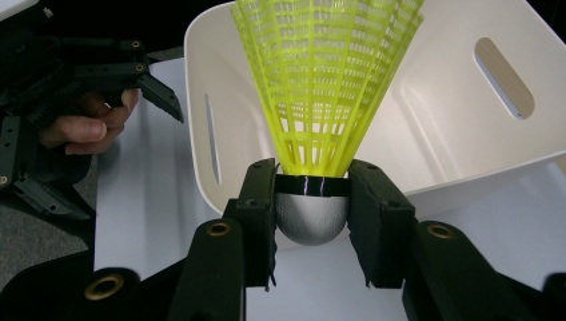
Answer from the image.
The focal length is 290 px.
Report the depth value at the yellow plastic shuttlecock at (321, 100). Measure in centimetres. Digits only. 8
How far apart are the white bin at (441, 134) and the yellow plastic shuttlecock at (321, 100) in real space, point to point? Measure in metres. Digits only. 0.30
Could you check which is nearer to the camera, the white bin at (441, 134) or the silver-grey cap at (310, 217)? silver-grey cap
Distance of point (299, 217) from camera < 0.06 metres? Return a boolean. False
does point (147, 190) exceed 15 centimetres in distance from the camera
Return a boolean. True
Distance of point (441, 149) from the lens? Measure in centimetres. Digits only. 32
